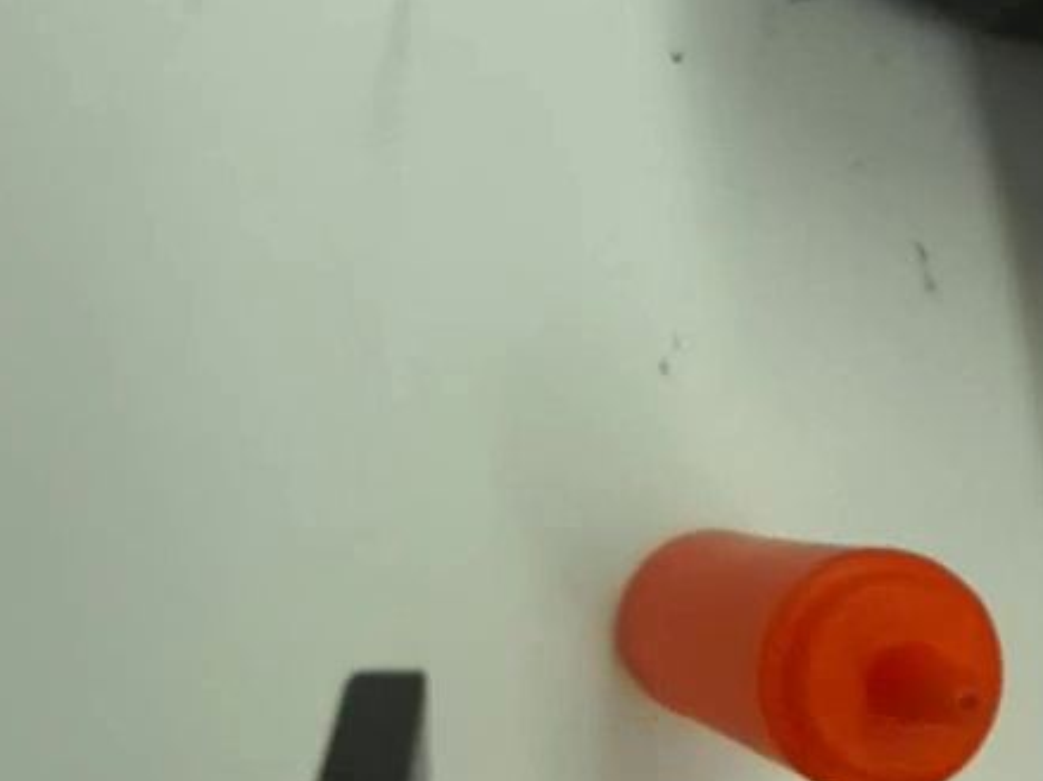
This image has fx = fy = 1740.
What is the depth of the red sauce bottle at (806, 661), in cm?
24.4
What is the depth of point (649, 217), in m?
0.323
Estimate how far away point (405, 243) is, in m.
0.316
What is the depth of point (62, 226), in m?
0.307
